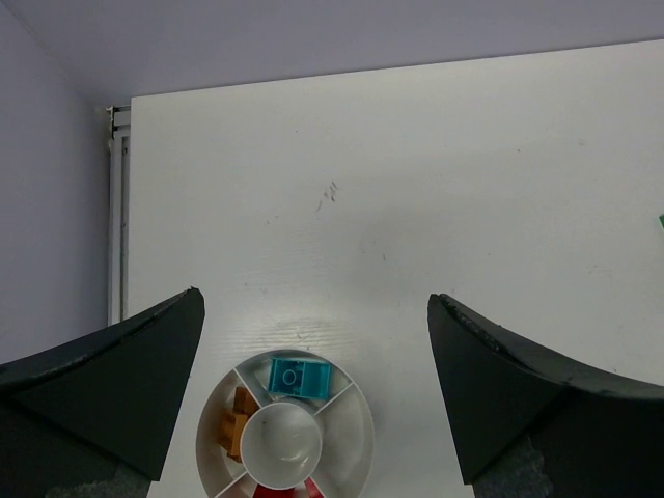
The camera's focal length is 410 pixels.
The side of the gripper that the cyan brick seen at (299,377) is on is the left.
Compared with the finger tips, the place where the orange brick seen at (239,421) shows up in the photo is lower.
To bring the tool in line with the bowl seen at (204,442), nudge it left.
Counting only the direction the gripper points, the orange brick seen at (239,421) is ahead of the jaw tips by 2 cm.
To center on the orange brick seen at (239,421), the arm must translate left.
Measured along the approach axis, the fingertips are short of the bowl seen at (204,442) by 1 cm.
